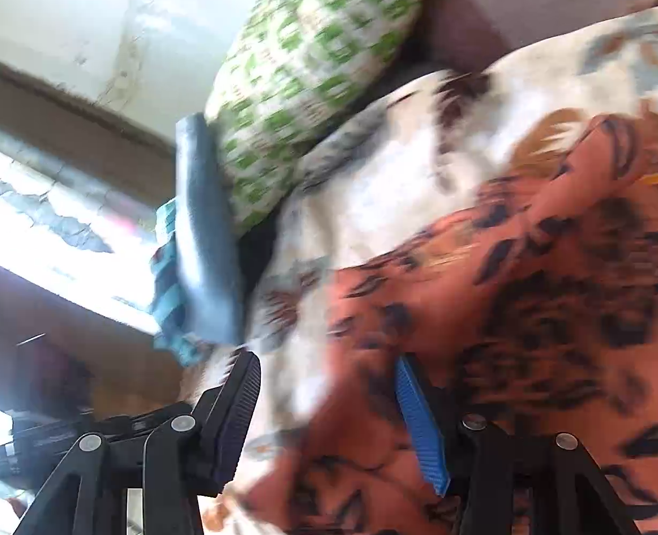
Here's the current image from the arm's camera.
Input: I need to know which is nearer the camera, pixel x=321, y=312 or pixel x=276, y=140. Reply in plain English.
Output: Closer: pixel x=321, y=312
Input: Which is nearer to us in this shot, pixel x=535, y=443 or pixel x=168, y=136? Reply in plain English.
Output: Pixel x=535, y=443 is closest.
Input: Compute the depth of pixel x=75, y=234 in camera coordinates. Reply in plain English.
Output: Somewhere near 78.9 centimetres.
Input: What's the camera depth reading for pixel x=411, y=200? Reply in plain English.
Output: Pixel x=411, y=200 sits about 31.1 centimetres away.
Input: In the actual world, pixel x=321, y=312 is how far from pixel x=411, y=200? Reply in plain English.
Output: That's roughly 14.4 centimetres.
